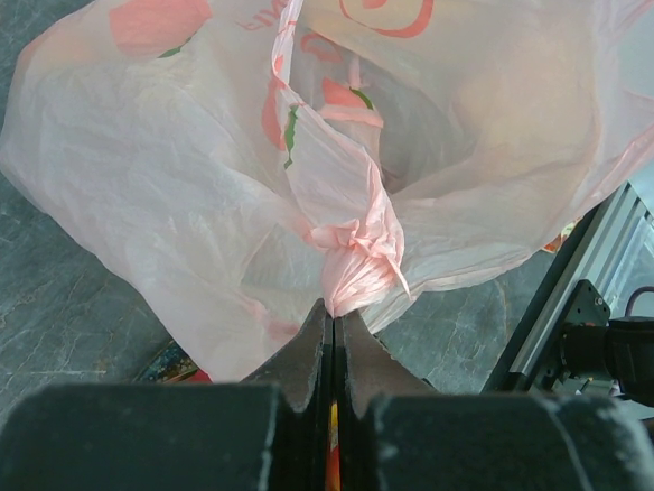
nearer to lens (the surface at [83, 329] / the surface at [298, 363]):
the surface at [298, 363]
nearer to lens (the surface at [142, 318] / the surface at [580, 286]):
the surface at [142, 318]
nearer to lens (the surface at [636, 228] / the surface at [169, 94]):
the surface at [169, 94]
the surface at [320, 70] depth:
0.437 m
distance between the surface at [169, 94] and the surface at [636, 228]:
0.705 m
